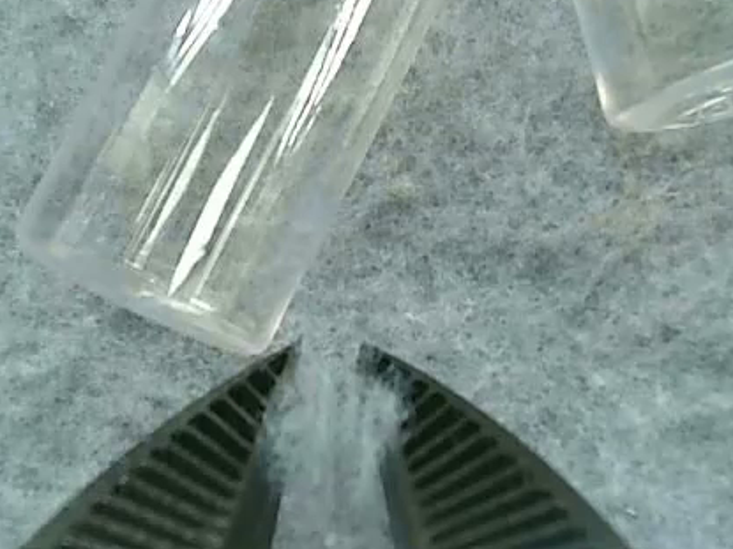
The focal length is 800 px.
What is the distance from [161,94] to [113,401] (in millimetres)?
58

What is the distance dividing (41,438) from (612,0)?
0.428 feet

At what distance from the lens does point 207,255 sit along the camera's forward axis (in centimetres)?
14.6

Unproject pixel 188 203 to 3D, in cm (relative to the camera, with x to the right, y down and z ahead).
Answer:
(-3.3, -1.3, 14.7)

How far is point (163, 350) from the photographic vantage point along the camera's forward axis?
0.145 m

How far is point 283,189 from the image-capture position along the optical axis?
0.146m

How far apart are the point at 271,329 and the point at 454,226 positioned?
0.038 m

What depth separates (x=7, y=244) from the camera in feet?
0.491

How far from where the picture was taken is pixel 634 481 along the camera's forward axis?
13.6cm

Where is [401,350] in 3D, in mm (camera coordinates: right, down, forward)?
(6, 13, 142)

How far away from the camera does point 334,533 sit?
0.455ft

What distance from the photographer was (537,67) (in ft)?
0.471

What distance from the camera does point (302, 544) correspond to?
0.457 feet

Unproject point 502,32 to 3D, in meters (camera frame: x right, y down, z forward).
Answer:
(0.025, -0.044, 0.145)

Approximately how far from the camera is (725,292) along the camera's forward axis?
0.452 ft

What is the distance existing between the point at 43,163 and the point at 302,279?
0.181ft

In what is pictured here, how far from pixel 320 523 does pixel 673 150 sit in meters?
0.089
